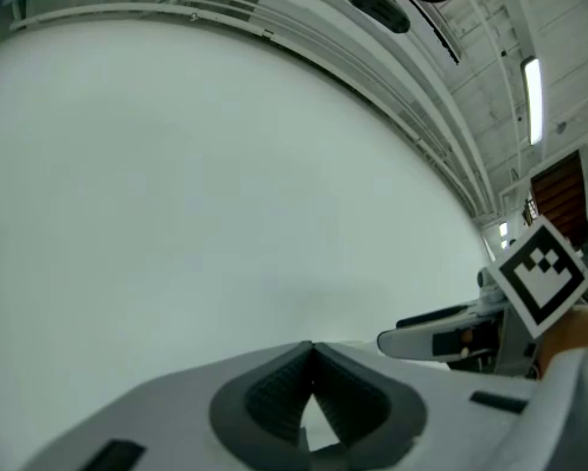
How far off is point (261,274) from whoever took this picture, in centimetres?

21.9 centimetres.

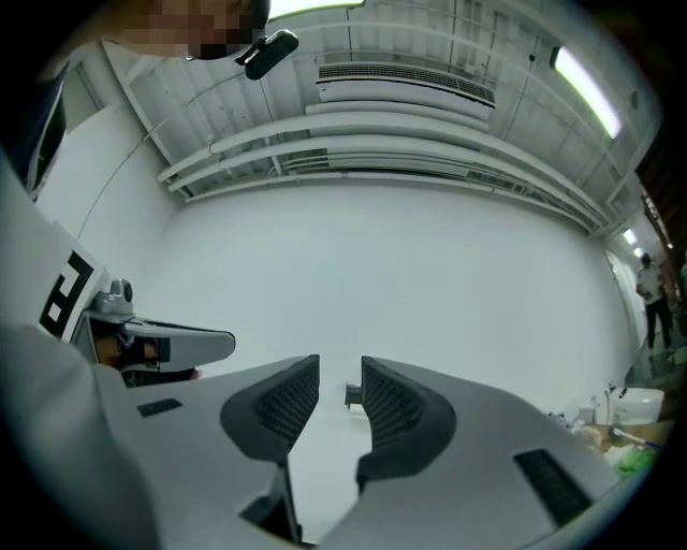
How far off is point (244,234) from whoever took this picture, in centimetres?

103.2 centimetres.

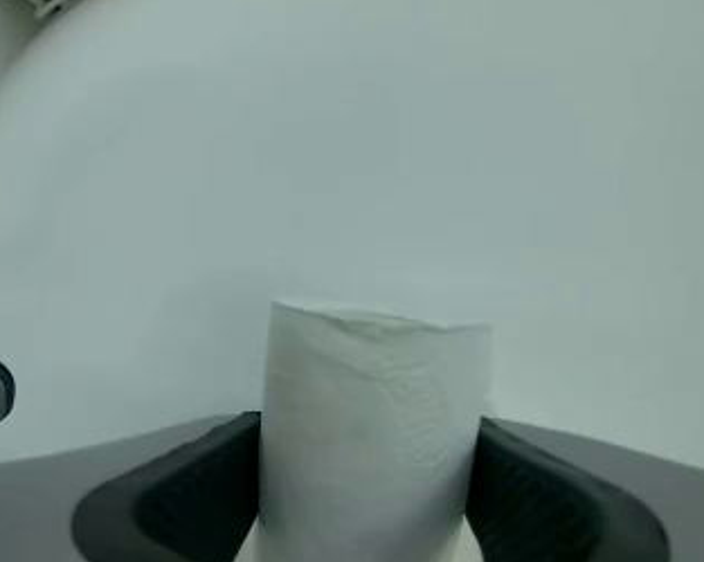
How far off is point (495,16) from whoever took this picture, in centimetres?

23.7 centimetres.

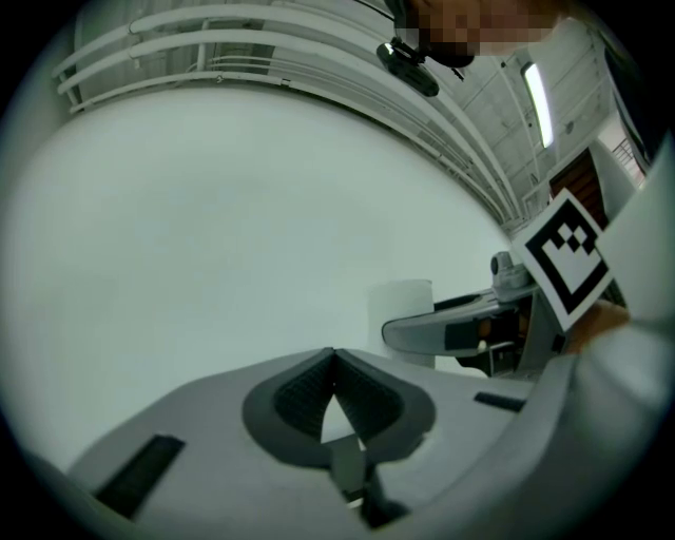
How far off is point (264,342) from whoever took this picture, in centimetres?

16.6 centimetres.

